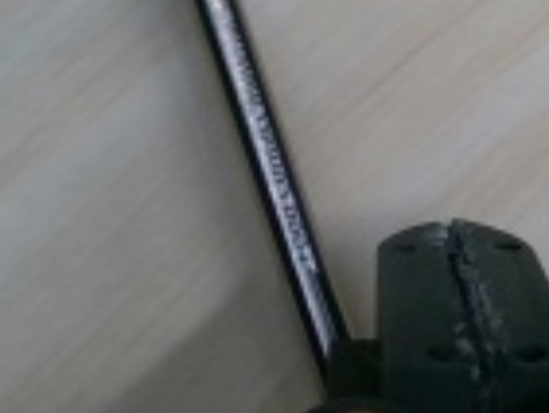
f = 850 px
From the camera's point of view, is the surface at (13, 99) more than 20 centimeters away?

no

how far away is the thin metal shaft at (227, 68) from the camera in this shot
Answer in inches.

about 4.8 inches

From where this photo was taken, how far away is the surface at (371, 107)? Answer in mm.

about 125 millimeters

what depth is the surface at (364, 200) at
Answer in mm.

about 121 millimeters

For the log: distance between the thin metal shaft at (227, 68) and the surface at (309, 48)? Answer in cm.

about 1.3 centimeters

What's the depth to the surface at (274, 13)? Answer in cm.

about 12.7 centimeters

